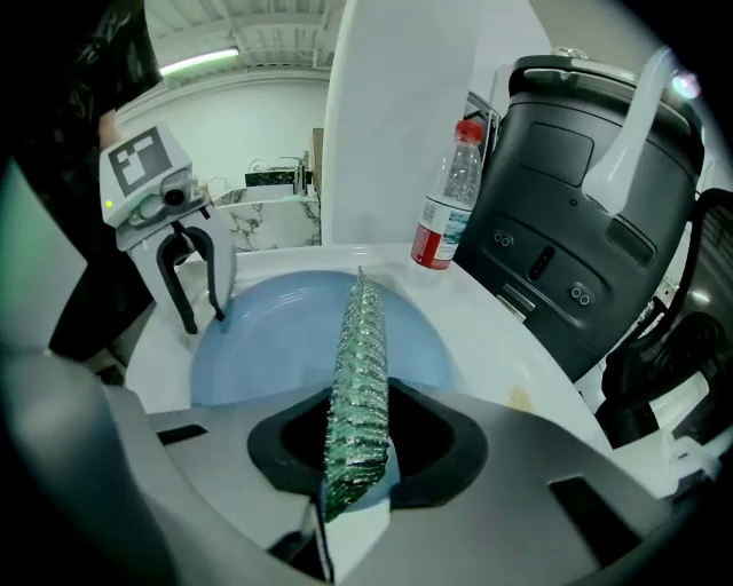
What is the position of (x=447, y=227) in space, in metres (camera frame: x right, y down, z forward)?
(0.099, -0.085, 0.200)

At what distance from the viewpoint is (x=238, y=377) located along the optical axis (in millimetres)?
132

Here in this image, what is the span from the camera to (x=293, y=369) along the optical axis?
16.2 centimetres

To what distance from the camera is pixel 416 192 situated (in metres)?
0.33

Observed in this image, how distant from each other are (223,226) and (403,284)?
0.801ft

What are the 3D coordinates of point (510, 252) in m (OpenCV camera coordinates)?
(0.365, -0.107, 0.368)

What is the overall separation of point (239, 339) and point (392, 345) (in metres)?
0.17

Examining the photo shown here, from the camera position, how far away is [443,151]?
0.904 ft

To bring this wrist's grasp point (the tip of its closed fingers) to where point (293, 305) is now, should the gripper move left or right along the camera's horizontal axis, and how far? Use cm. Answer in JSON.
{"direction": "left", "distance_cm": 9.0}

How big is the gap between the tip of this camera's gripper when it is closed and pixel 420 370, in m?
0.09

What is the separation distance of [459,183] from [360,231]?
220 millimetres

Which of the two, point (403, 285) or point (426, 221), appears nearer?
point (426, 221)

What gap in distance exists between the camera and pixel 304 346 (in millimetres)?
184

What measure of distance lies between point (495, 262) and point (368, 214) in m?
0.37

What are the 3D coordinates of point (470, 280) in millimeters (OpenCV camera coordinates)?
(166, -21, 259)

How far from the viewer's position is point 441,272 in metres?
0.25

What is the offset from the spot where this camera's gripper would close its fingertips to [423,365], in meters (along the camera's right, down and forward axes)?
(0.063, 0.022, 0.061)

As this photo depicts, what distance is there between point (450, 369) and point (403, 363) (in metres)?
0.05

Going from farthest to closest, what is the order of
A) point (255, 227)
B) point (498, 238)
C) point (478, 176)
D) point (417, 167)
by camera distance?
point (255, 227) → point (498, 238) → point (417, 167) → point (478, 176)

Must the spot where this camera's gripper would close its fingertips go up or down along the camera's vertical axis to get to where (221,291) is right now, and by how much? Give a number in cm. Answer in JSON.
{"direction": "up", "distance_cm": 5.5}

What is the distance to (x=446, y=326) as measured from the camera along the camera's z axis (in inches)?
8.24

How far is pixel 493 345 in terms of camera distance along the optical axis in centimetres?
18.6

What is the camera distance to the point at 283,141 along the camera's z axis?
223.7 centimetres

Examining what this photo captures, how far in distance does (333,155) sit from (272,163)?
3.51 m

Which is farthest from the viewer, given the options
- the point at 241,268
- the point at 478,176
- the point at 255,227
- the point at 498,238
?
the point at 255,227

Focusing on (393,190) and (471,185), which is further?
(393,190)
